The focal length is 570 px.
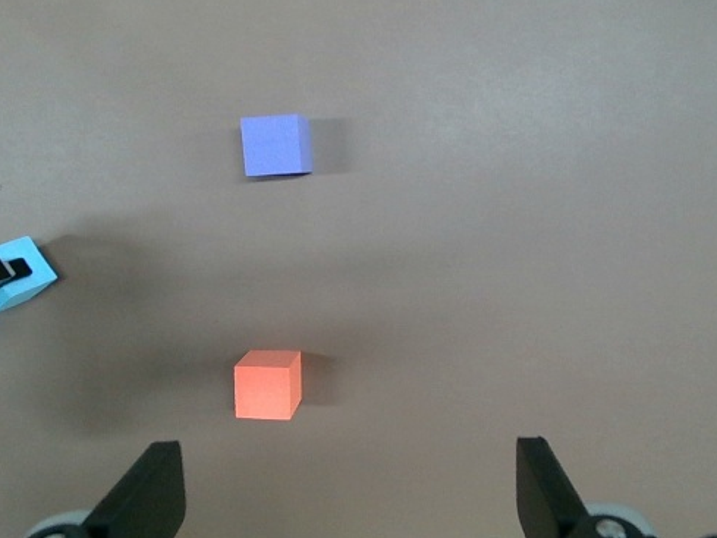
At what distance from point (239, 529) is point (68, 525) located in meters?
0.690

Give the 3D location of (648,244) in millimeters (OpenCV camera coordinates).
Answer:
(323, -28, 612)

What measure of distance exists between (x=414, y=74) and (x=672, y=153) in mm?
293

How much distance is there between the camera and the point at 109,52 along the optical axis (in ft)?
2.105

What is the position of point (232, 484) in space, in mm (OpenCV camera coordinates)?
(-156, 268, 727)

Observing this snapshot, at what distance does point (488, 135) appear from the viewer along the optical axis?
61.1 cm

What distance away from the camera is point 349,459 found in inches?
27.66

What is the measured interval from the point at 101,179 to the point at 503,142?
46.4 centimetres

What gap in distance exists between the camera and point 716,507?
659 mm

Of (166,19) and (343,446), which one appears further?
(343,446)

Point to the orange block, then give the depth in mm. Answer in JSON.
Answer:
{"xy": [267, 384], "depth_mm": 631}

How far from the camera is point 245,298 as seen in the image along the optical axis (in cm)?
68.0

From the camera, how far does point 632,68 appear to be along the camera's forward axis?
579 mm

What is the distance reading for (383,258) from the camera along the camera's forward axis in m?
0.652

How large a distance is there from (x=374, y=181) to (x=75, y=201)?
355 mm

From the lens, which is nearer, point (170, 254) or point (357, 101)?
point (357, 101)

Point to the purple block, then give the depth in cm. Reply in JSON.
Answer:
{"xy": [274, 147], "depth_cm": 58.1}

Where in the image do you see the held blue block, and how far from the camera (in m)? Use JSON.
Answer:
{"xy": [38, 274], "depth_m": 0.658}

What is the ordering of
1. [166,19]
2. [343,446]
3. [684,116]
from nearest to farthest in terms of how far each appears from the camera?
[684,116]
[166,19]
[343,446]

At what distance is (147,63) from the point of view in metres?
0.639
